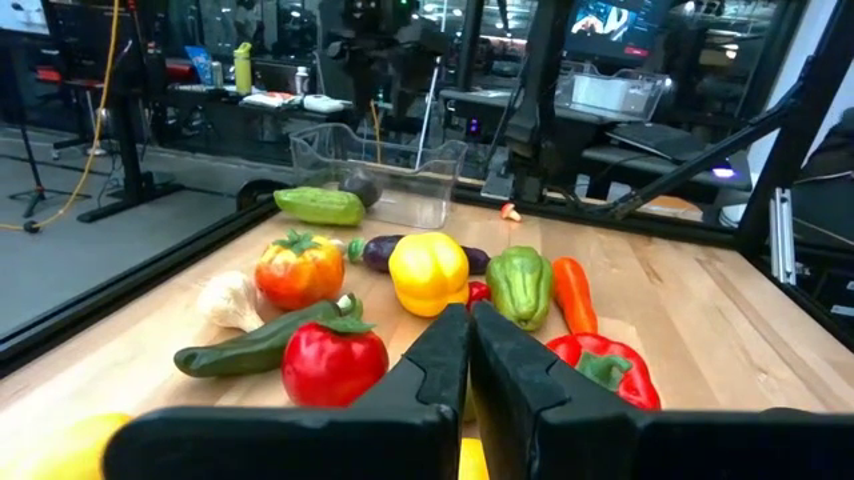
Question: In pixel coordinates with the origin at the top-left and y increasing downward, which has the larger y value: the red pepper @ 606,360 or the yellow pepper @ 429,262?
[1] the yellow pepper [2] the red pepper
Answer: 2

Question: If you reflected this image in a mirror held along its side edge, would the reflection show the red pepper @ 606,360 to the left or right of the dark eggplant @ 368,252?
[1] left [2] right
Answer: 1

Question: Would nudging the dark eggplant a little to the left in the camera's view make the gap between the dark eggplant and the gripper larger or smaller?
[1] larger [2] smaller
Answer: 1

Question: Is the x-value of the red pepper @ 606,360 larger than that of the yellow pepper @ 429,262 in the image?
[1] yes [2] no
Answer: 1

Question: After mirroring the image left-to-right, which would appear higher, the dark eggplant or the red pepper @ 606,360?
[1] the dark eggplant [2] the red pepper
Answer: 1

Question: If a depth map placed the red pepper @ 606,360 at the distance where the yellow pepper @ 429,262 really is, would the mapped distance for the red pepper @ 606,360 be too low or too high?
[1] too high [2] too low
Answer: 1

